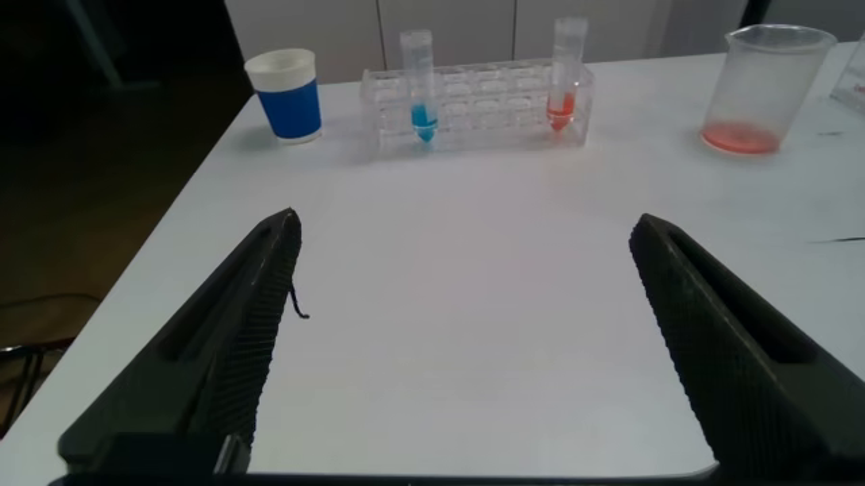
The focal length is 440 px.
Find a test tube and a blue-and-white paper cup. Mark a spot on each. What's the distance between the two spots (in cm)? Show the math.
Test tube: pixel (415, 39), depth: about 43.6 cm
Blue-and-white paper cup: pixel (280, 69), depth: about 50.9 cm
Difference across the image: about 16.0 cm
Depth difference = 50.9 - 43.6 = 7.3 cm
Distance = sqrt(difference across the image^2 + depth difference^2) = sqrt(16.0^2 + 7.3^2) = 17.6 cm
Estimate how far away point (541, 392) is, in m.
0.263
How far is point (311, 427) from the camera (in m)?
0.257
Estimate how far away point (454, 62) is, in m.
1.342
